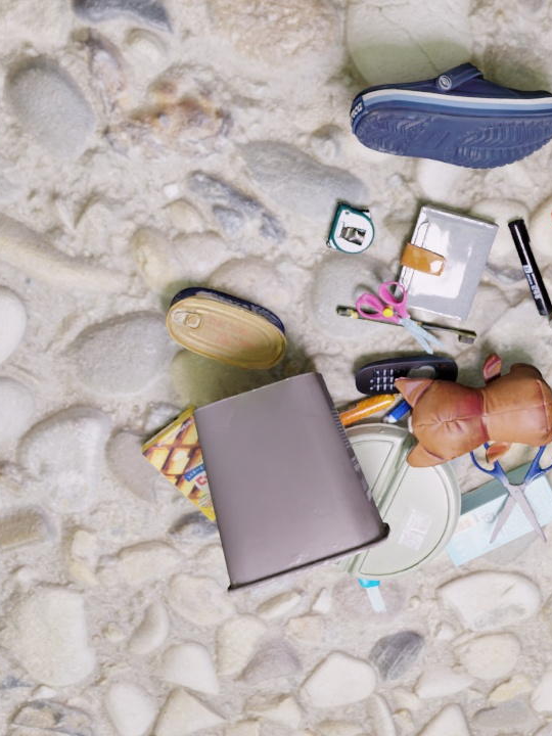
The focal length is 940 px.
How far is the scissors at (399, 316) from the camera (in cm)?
117.1
